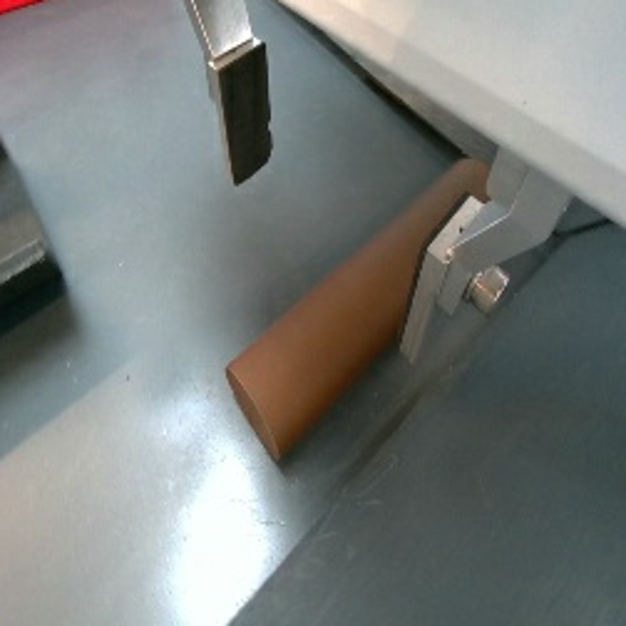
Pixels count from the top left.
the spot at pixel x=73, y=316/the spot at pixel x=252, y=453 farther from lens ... spot at pixel x=73, y=316
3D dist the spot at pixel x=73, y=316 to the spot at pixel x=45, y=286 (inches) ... 0.8
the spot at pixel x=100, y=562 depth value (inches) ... 5.3
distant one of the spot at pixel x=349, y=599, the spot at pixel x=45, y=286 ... spot at pixel x=45, y=286
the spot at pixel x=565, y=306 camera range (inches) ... 6.2
